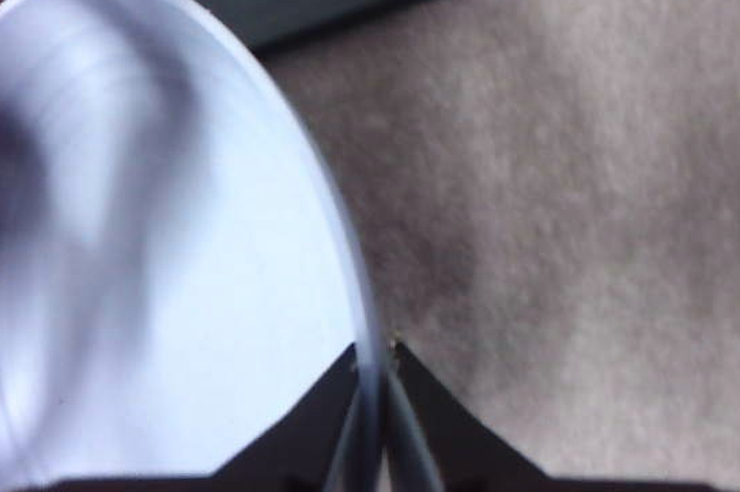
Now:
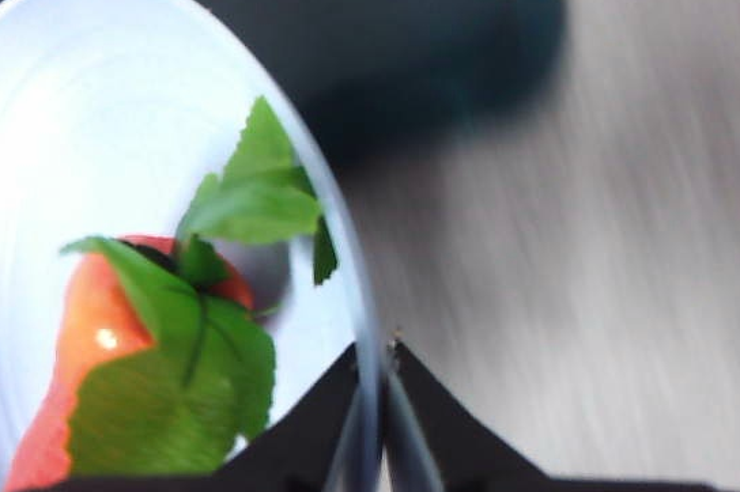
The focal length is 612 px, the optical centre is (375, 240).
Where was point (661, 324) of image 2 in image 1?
[615, 141]
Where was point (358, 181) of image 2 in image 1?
[345, 45]
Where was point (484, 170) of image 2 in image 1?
[460, 18]
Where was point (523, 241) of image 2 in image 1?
[491, 80]
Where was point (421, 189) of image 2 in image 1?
[401, 45]
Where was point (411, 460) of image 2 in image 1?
on the gripper
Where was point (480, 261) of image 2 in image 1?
[452, 106]
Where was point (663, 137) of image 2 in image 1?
out of view
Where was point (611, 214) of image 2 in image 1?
[573, 43]
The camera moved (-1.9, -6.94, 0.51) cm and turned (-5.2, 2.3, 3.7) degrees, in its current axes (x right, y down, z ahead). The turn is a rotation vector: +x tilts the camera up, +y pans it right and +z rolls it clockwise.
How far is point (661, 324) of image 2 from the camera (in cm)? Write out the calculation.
Same point in image 1: (615, 141)
Lens distortion: small
With the camera's turn undone = (615, 141) rotated by (5.2, -2.3, -3.7) degrees = (583, 70)
Disparity in y = 70 - 324 = -254 px
Pixels from centre = 70 - 240 = -170 px
Depth = (focal length * move down - pixels from centre * move ahead) / disparity = (612 * (-6.94) - (-170) * 0.51) / (-254) = (-4247.28 - (-86.7)) / (-254) = -4160.58 / (-254) = 16.4 cm
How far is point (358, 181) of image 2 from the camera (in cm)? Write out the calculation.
Same point in image 1: (345, 45)
Lens distortion: small
With the camera's turn undone = (345, 45) rotated by (5.2, -2.3, -3.7) degrees = (304, -16)
Disparity in y = -16 - 181 = -197 px
Pixels from centre = -16 - 240 = -256 px
Depth = (focal length * move down - pixels from centre * move ahead) / disparity = (612 * (-6.94) - (-256) * 0.51) / (-197) = (-4247.28 - (-130.56)) / (-197) = -4116.72 / (-197) = 20.9 cm
